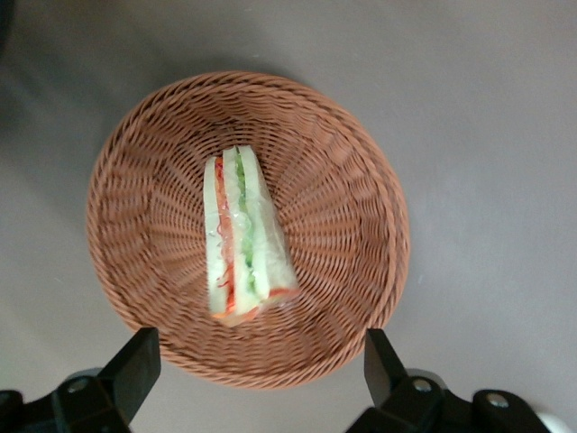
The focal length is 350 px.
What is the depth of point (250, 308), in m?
0.243
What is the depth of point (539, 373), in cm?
35.8
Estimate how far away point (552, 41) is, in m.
0.283
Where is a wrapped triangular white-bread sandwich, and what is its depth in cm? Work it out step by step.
Location: (239, 236)
Edge pixels: (206, 244), (278, 223)
Apparent size = √((278 - 206)² + (244 - 223)²) = 75 px
Physical size ≈ 6.1 cm
Distance = focal length · physical size / apparent size = 350 · 6.1 / 75 = 28.5 cm
